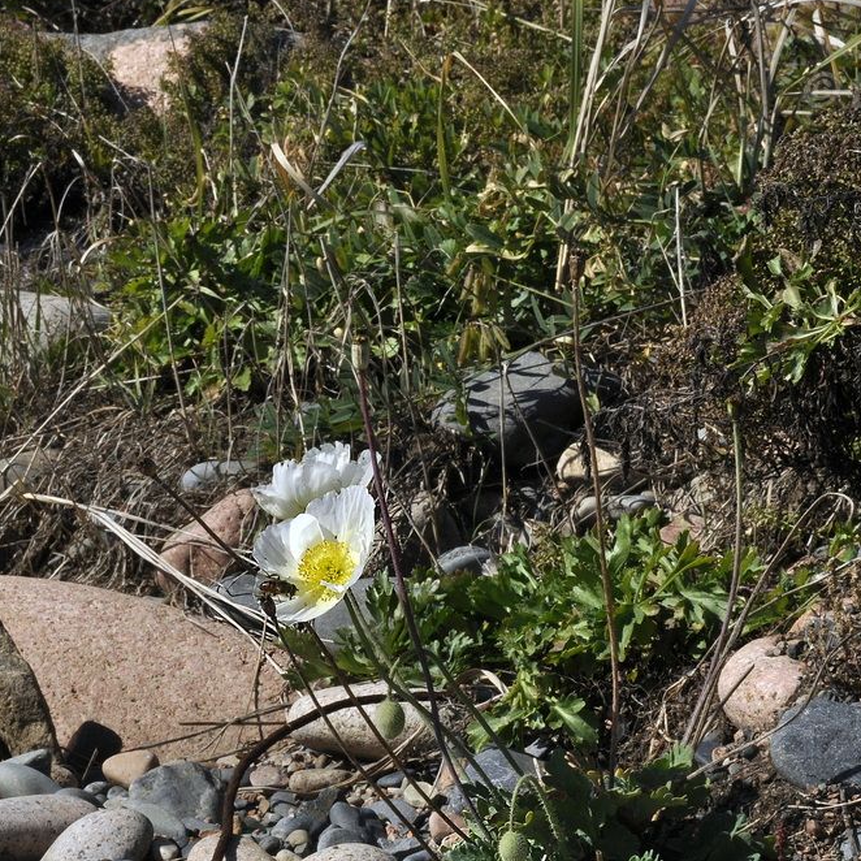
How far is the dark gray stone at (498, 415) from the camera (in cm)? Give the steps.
Endpoints: (470, 376), (559, 452)
Actual size ≈ 30.2 cm
Apparent size = sqrt((559 - 470)^2 + (452 - 376)^2) = 117 px
Focal length ≈ 1620 px
Depth = focal length * actual size / apparent size = 1620 * 30.2 / 117 = 418.2 cm
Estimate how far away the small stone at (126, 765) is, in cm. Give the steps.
Endpoints: (106, 781), (151, 750)
Actual size ≈ 12.9 cm
Apparent size = sqrt((151 - 106)^2 + (781 - 750)^2) = 55 px
Depth = focal length * actual size / apparent size = 1620 * 12.9 / 55 = 380.0 cm
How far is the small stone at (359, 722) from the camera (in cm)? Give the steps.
Endpoints: (291, 735), (427, 719)
Actual size ≈ 31.1 cm
Apparent size = sqrt((427 - 291)^2 + (735 - 719)^2) = 137 px
Depth = focal length * actual size / apparent size = 1620 * 31.1 / 137 = 367.8 cm
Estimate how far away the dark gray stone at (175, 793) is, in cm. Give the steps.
Endpoints: (130, 785), (221, 820)
Actual size ≈ 21.7 cm
Apparent size = sqrt((221 - 130)^2 + (820 - 785)^2) = 97 px
Depth = focal length * actual size / apparent size = 1620 * 21.7 / 97 = 362.4 cm
